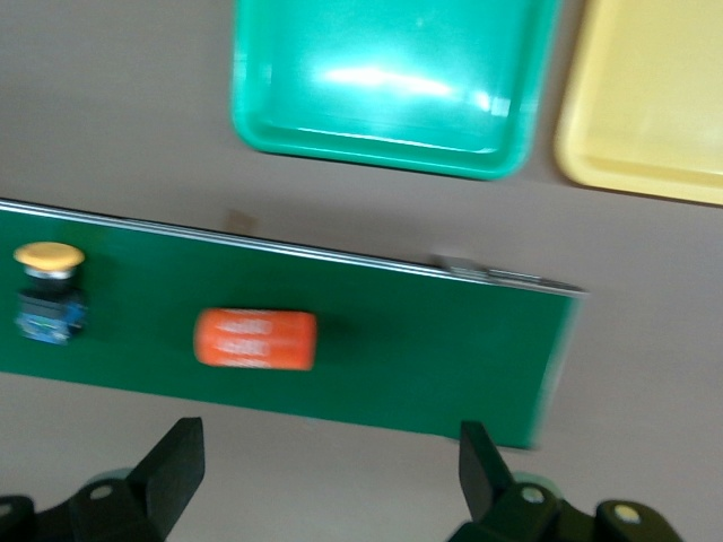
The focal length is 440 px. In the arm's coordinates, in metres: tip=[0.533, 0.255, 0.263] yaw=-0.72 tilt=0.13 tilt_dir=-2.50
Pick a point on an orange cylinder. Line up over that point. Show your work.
Orange cylinder: at (234, 338)
Where the gripper would land: (355, 287)
Gap right in the picture ≈ -0.083 m
Gap up in the picture ≈ -0.019 m
Picture right, in the arm's axes = (cos(yaw), sin(yaw)) = (cos(-0.72), sin(-0.72)) = (0.752, -0.659)
Picture up, in the arm's axes = (-sin(yaw), cos(yaw)) = (0.659, 0.752)
Move = gap right × picture right + gap up × picture up = -0.083 × (0.752, -0.659) + (-0.019) × (0.659, 0.752) = (-0.075, 0.040) m
Goal = tip + move = (0.533, 0.255) + (-0.075, 0.040) = (0.458, 0.295) m
Distance to move = √((-0.075)² + 0.040²) = 0.085 m
Already lined up (within 0.02 m)? 0.085 ≥ 0.02, so no
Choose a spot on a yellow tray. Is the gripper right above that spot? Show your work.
Yellow tray: at (641, 121)
Where the gripper would land: (355, 287)
Gap right in the picture ≈ 0.253 m
Gap up in the picture ≈ 0.132 m
Picture right, in the arm's axes = (cos(yaw), sin(yaw)) = (cos(-0.72), sin(-0.72)) = (0.752, -0.659)
Picture up, in the arm's axes = (-sin(yaw), cos(yaw)) = (0.659, 0.752)
Move = gap right × picture right + gap up × picture up = 0.253 × (0.752, -0.659) + 0.132 × (0.659, 0.752) = (0.277, -0.067) m
Goal = tip + move = (0.533, 0.255) + (0.277, -0.067) = (0.810, 0.188) m
Distance to move = √(0.277² + (-0.067)²) = 0.285 m
Lined up (within 0.02 m)? 0.285 ≥ 0.02, so no
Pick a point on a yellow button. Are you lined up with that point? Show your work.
Yellow button: at (46, 256)
Where the gripper would land: (355, 287)
Gap right in the picture ≈ -0.238 m
Gap up in the picture ≈ 0.032 m
Picture right, in the arm's axes = (cos(yaw), sin(yaw)) = (cos(-0.72), sin(-0.72)) = (0.752, -0.659)
Picture up, in the arm's axes = (-sin(yaw), cos(yaw)) = (0.659, 0.752)
Move = gap right × picture right + gap up × picture up = -0.238 × (0.752, -0.659) + 0.032 × (0.659, 0.752) = (-0.158, 0.181) m
Goal = tip + move = (0.533, 0.255) + (-0.158, 0.181) = (0.375, 0.436) m
Distance to move = √((-0.158)² + 0.181²) = 0.240 m
Lined up (within 0.02 m)? 0.240 ≥ 0.02, so no
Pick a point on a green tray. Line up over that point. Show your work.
Green tray: at (425, 85)
Where the gripper would land: (355, 287)
Gap right in the picture ≈ 0.062 m
Gap up in the picture ≈ 0.163 m
Picture right, in the arm's axes = (cos(yaw), sin(yaw)) = (cos(-0.72), sin(-0.72)) = (0.752, -0.659)
Picture up, in the arm's axes = (-sin(yaw), cos(yaw)) = (0.659, 0.752)
Move = gap right × picture right + gap up × picture up = 0.062 × (0.752, -0.659) + 0.163 × (0.659, 0.752) = (0.154, 0.082) m
Goal = tip + move = (0.533, 0.255) + (0.154, 0.082) = (0.687, 0.337) m
Distance to move = √(0.154² + 0.082²) = 0.174 m
Already lined up (within 0.02 m)? 0.174 ≥ 0.02, so no
